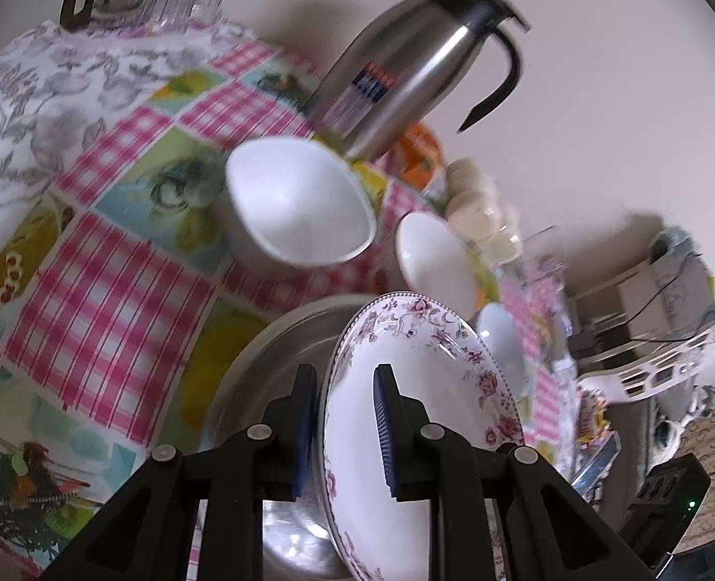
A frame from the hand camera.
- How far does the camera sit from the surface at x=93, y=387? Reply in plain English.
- The distance between the camera and the surface at x=93, y=387 comes out to 0.130m.
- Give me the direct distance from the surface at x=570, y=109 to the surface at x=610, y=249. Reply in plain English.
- The distance separating the surface at x=570, y=109 and the surface at x=610, y=249 is roughly 0.414m.
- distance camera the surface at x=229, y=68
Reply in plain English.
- From the lens, the surface at x=229, y=68 is about 0.295m away.
